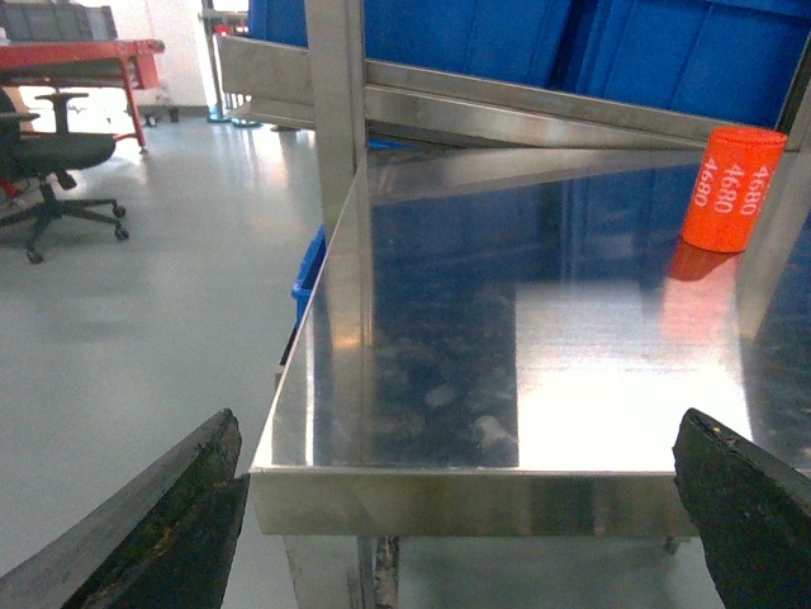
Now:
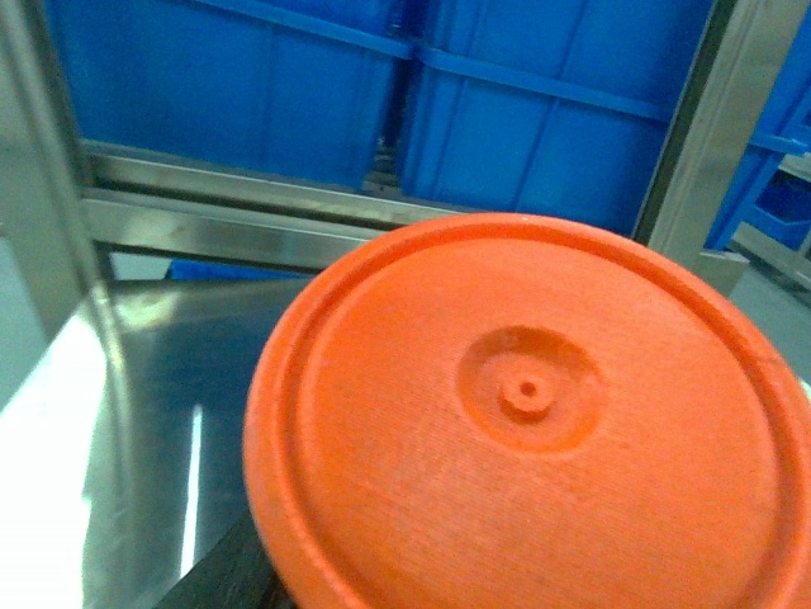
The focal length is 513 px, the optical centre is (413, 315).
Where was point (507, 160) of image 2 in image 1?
[665, 63]
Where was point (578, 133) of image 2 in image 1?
[729, 35]
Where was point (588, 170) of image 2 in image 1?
[736, 68]
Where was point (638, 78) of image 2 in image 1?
out of view
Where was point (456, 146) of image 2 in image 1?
[624, 52]
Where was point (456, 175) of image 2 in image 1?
[622, 78]
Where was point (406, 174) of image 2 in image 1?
[580, 80]
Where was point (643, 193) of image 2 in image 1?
[786, 87]
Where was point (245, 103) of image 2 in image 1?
[461, 30]
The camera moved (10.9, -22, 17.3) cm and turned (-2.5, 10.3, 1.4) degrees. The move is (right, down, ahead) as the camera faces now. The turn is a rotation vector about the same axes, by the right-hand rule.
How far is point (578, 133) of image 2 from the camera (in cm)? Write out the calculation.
Same point in image 1: (729, 35)
Lens distortion: small
With the camera's turn undone = (729, 35) rotated by (2.5, -10.3, -1.4) degrees = (613, 25)
Disparity in y = 25 - 133 = -108 px
Pixels from centre = 25 - 315 = -290 px
Depth = (focal length · move down - pixels from centre · move ahead) / disparity = (513 · (-22) - (-290) · 17.3) / (-108) = (-11286 - (-5017)) / (-108) = -6269 / (-108) = 58.0 cm
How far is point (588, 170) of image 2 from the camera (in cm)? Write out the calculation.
Same point in image 1: (736, 68)
Lens distortion: small
With the camera's turn undone = (736, 68) rotated by (2.5, -10.3, -1.4) degrees = (619, 57)
Disparity in y = 57 - 170 = -113 px
Pixels from centre = 57 - 315 = -258 px
Depth = (focal length · move down - pixels from centre · move ahead) / disparity = (513 · (-22) - (-258) · 17.3) / (-113) = (-11286 - (-4463.4)) / (-113) = -6822.6 / (-113) = 60.4 cm
